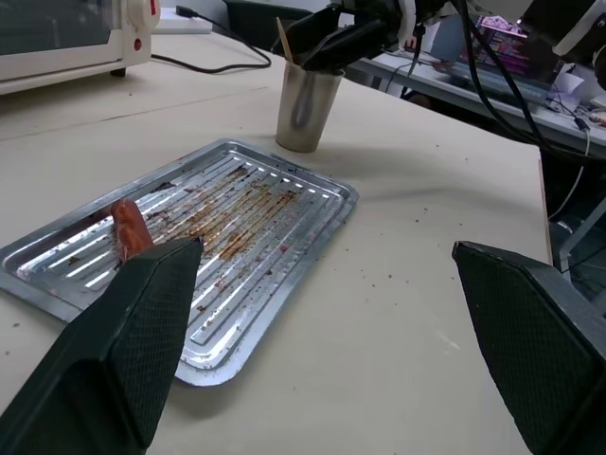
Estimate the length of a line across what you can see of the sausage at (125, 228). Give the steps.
Actual span ≈ 1.8 cm
Opposite edges: (114, 233), (145, 221)
Span in pixels = √((145 - 114)² + (233 - 221)²) = 33 px
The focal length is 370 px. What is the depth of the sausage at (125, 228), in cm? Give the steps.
Distance = focal length × actual span / span in pixels = 370 × 1.8 / 33 = 20.2 cm
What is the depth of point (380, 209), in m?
0.343
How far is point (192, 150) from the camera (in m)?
0.342
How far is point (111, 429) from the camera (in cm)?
6.2
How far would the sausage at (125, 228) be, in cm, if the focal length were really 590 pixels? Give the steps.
Distance = focal length × actual span / span in pixels = 590 × 1.8 / 33 = 32.2 cm
